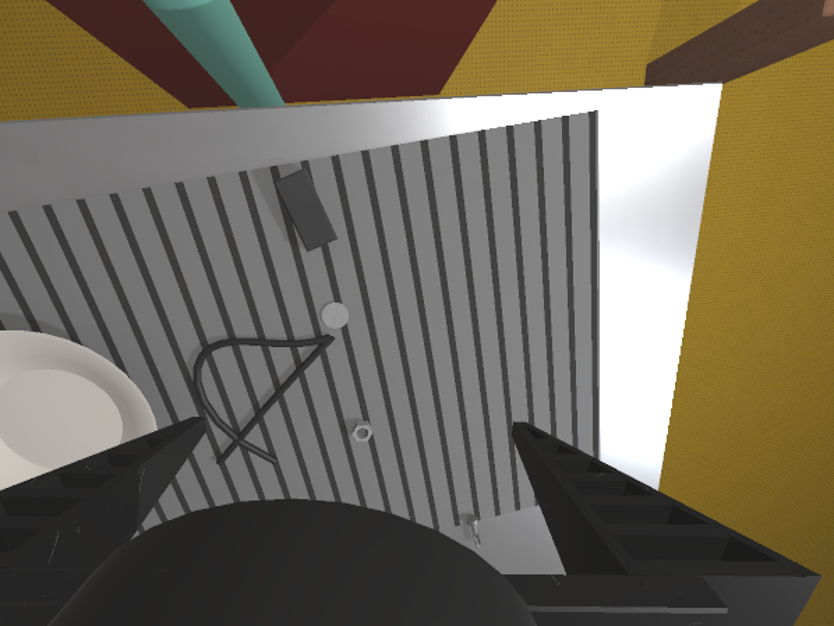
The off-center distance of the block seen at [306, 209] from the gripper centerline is 53 millimetres to the left.
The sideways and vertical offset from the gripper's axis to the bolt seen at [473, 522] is 89 millimetres to the right and 227 millimetres down.
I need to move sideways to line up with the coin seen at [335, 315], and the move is 39 millimetres to the left.
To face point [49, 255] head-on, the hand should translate 237 millimetres to the left and 42 millimetres up.
